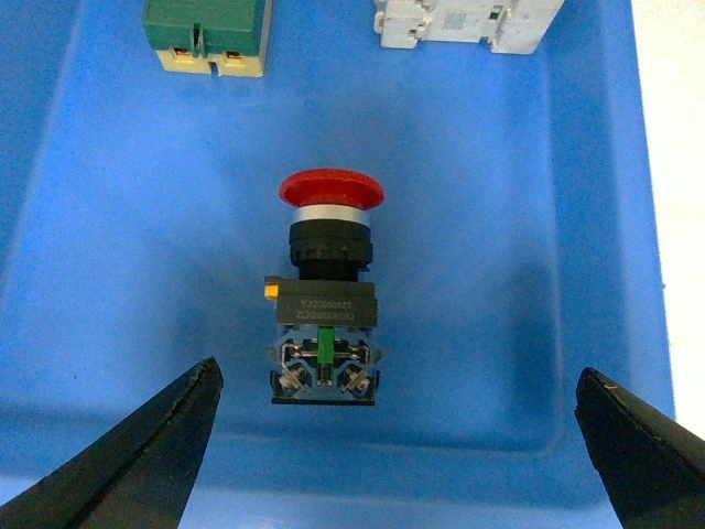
Operator: Tell me if the tool tip is pointed at the white block @ [468, 22] with no more than 5 centimetres of miss. Yes or no?
Robot: no
Operator: find the forward offset of the blue tray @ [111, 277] from the fingertips along the approach axis
Robot: 6.9 centimetres
Operator: Am I to the right of the blue tray, meaning I should slide left? Yes or no?
Robot: yes
Operator: Can you confirm the button lies to the right of the end effector? Yes or no?
Robot: no
